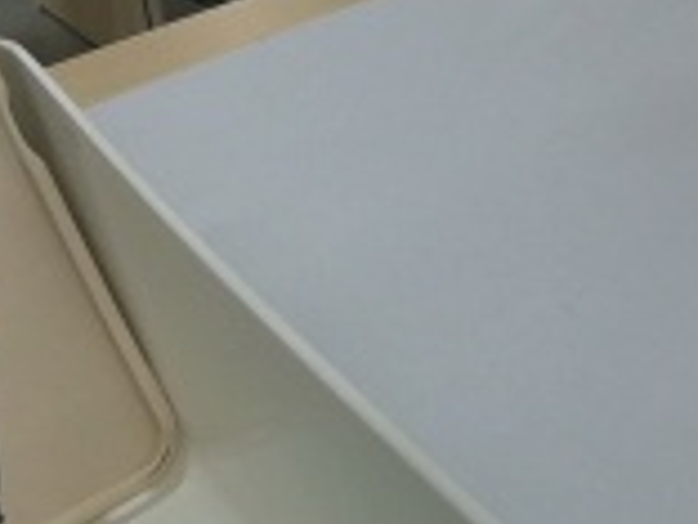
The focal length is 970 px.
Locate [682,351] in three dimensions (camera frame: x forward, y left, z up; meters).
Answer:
(0.292, -0.102, -0.027)

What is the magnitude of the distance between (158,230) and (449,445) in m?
0.11

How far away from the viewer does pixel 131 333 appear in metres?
0.27

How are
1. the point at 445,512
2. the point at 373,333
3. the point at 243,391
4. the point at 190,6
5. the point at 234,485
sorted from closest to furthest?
the point at 445,512, the point at 243,391, the point at 234,485, the point at 373,333, the point at 190,6

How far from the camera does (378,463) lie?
0.15 m

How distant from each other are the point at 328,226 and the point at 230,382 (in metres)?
0.15

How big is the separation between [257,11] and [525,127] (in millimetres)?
226

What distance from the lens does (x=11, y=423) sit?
259mm

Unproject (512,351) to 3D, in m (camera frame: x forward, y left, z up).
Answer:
(0.298, -0.050, -0.027)

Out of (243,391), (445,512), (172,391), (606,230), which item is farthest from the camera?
(606,230)

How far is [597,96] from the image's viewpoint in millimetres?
416

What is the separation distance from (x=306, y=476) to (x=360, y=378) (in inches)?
4.28

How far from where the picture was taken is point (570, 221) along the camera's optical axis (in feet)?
1.14

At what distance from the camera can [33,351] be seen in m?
0.27

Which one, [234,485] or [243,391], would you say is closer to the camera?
[243,391]

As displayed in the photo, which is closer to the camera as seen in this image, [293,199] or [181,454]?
[181,454]

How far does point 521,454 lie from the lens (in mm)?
266

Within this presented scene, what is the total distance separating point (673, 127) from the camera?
390mm

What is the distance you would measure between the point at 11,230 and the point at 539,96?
241 millimetres

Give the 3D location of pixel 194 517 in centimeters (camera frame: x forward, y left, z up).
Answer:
(25.3, 3.9, -6.6)

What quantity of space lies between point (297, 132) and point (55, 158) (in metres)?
0.16

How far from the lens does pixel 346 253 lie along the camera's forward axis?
13.53 inches
